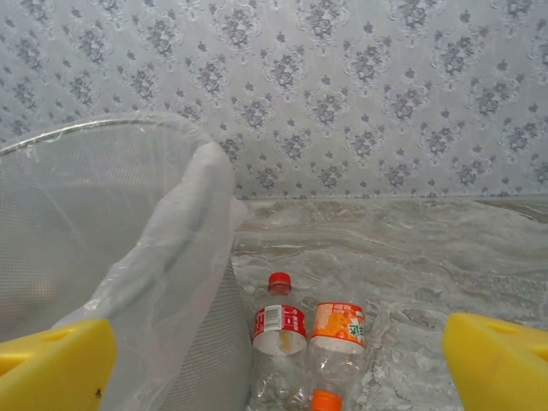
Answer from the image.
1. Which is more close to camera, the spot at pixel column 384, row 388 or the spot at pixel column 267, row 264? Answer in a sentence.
Depth-wise, of the spot at pixel column 384, row 388 and the spot at pixel column 267, row 264, the nearer is the spot at pixel column 384, row 388.
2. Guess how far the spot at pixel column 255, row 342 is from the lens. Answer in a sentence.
In camera coordinates, the spot at pixel column 255, row 342 has a depth of 15.0 inches.
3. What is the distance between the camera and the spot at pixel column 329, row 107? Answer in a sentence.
Relative to the camera, the spot at pixel column 329, row 107 sits at a depth of 20.2 inches.
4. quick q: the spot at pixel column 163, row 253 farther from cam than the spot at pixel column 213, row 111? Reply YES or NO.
NO
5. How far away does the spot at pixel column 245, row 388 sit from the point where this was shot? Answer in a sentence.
The distance between the lens and the spot at pixel column 245, row 388 is 14.3 inches.
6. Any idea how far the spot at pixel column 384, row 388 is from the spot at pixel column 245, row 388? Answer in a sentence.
The direct distance between the spot at pixel column 384, row 388 and the spot at pixel column 245, row 388 works out to 6.0 inches.
